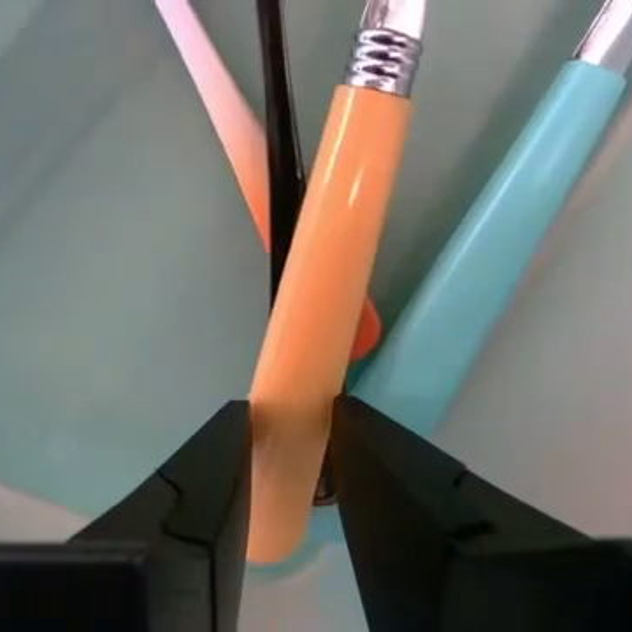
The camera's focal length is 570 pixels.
In which direction, rightward or leftward from the camera, would a sideways sweep of the teal handle @ <408, 385> bring it into contact with the yellow-orange handle @ <311, 330>?
leftward
If a plate must go to the left of both the teal handle @ <408, 385> and the yellow-orange handle @ <311, 330> in the image, which one must it go beside, the yellow-orange handle @ <311, 330> or the teal handle @ <408, 385>?
the yellow-orange handle
